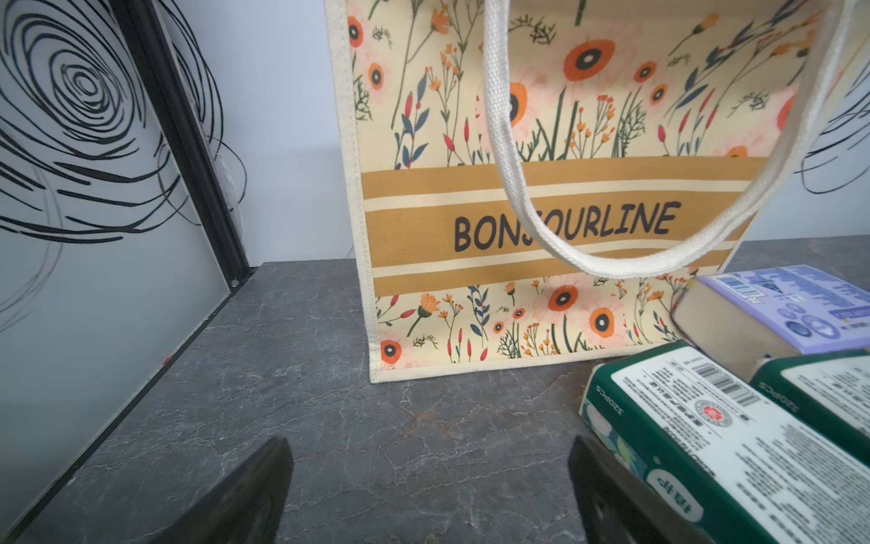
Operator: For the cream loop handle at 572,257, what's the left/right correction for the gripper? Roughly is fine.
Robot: With respect to the gripper tips, the lateral displacement of the cream loop handle at 572,257 is 9 cm right.
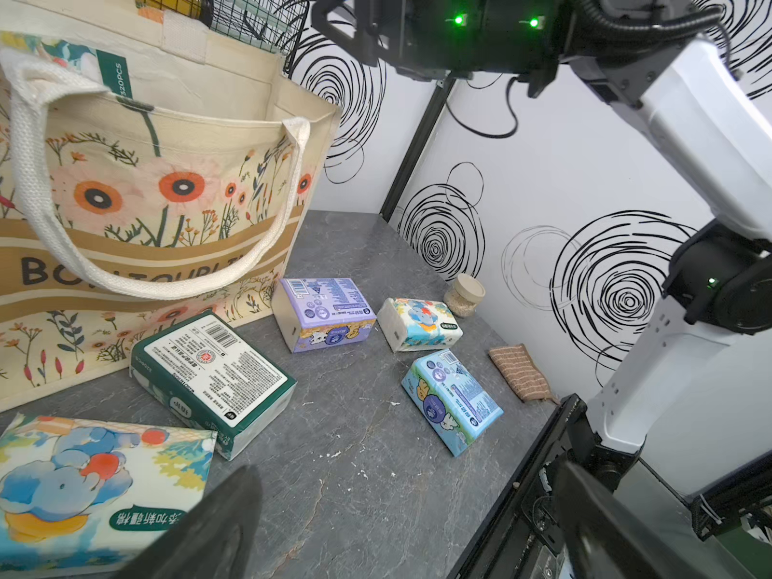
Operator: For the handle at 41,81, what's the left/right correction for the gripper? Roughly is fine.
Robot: With respect to the gripper tips, the lateral displacement of the handle at 41,81 is 18 cm left.
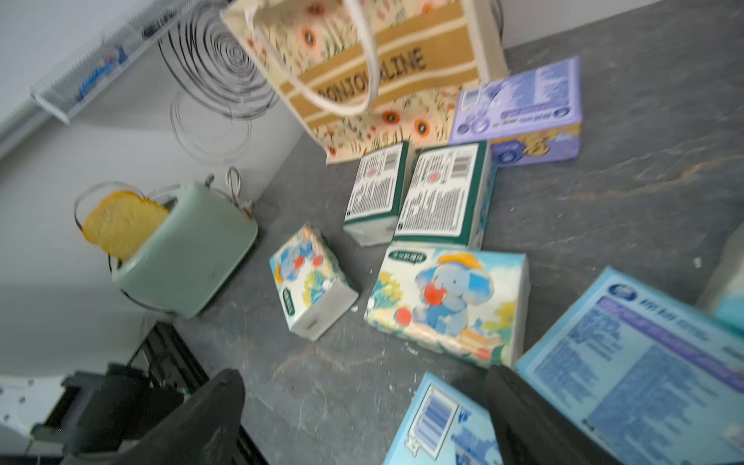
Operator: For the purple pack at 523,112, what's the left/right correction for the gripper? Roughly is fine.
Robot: With respect to the gripper tips, the lateral displacement of the purple pack at 523,112 is 18 cm right.
